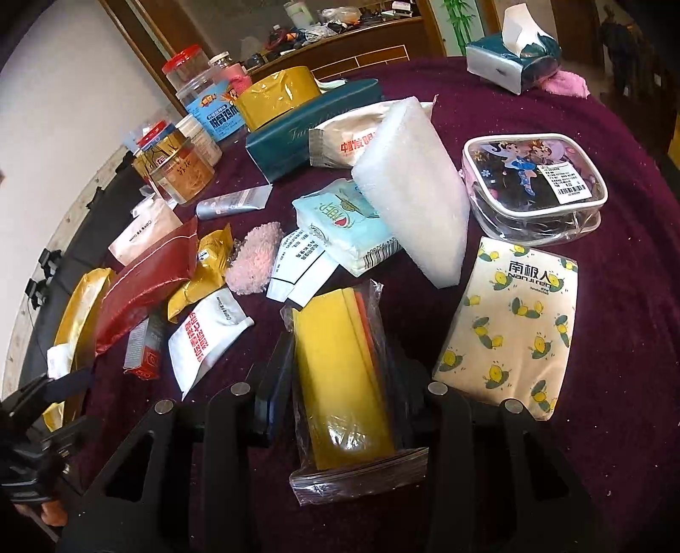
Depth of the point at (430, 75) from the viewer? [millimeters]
307 millimeters
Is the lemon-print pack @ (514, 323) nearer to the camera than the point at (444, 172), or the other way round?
the lemon-print pack @ (514, 323)
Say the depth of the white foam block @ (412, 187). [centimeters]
9.7 centimeters
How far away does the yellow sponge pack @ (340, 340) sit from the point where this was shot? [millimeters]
111 millimeters
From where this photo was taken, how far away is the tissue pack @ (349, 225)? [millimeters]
128 millimeters
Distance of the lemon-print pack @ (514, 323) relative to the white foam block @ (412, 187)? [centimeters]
6.9 centimeters
